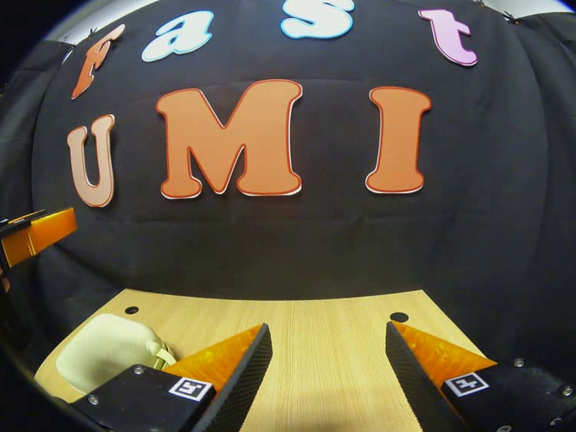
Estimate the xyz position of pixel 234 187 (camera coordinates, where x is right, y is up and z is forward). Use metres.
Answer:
(-0.131, 0.078, 0.582)

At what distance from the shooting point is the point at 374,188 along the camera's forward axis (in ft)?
1.879

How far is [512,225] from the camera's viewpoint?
0.490 meters

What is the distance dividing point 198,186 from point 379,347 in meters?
0.627

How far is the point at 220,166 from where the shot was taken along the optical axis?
1.839 feet

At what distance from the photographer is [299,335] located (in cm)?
56.1

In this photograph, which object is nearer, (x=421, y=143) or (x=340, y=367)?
(x=340, y=367)

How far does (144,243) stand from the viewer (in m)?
0.655

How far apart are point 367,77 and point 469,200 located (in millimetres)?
495

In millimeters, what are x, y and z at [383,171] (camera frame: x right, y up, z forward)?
(230, 126, 556)

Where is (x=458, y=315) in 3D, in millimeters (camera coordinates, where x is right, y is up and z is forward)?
(608, -415, 658)

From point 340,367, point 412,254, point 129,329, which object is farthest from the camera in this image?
point 412,254

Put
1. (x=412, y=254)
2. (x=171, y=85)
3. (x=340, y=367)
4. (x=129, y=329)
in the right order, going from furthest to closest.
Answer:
(x=412, y=254)
(x=171, y=85)
(x=340, y=367)
(x=129, y=329)

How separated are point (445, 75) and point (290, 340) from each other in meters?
0.900

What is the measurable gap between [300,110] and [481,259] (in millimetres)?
733

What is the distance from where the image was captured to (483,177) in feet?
1.801

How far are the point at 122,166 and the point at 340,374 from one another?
80.6 cm

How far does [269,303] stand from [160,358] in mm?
427

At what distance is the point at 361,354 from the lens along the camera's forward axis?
45.9 cm

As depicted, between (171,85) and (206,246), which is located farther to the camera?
(206,246)

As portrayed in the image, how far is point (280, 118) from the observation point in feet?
1.689

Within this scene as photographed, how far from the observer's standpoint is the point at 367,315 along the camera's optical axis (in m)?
0.612

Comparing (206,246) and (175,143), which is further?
(206,246)
